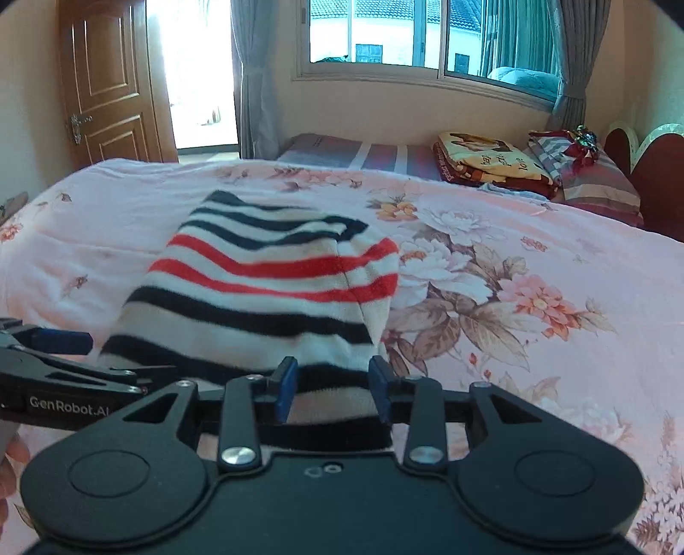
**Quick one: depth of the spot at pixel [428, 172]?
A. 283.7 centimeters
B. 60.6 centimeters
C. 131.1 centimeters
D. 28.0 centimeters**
C

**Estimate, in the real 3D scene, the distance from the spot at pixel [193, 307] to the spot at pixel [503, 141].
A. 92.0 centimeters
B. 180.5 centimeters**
B

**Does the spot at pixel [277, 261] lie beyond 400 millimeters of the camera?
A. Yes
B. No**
B

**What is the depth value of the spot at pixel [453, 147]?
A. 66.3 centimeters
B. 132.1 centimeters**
B

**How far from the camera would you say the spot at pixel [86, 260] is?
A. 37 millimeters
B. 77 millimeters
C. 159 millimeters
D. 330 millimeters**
D

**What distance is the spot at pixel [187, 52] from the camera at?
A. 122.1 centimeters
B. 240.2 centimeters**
B

